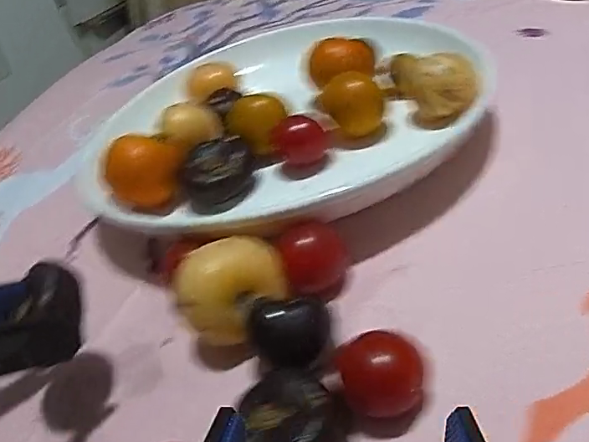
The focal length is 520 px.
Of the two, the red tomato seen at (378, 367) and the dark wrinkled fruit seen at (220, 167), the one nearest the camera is the red tomato.
